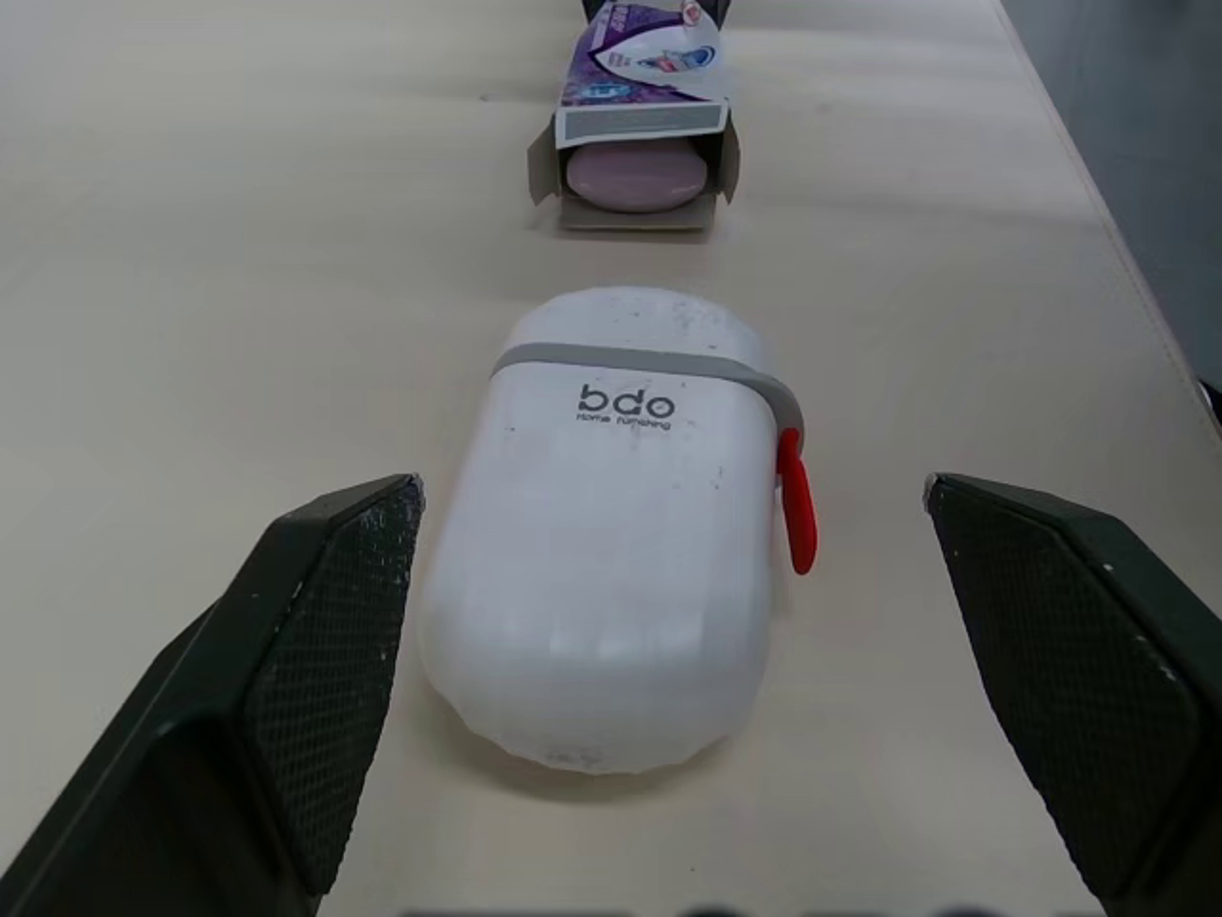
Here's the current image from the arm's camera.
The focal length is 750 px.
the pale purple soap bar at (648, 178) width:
2.3 centimetres
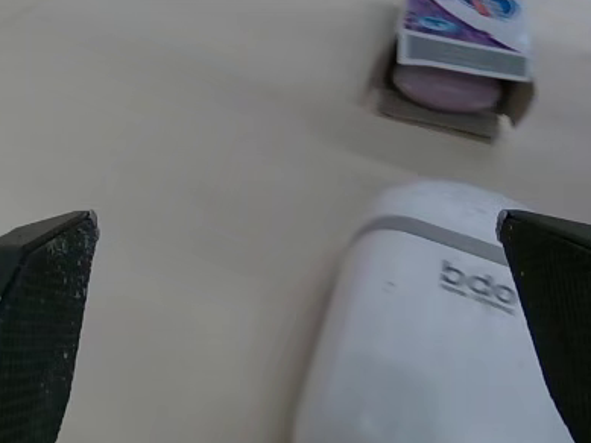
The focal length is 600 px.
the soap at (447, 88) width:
1.8 centimetres
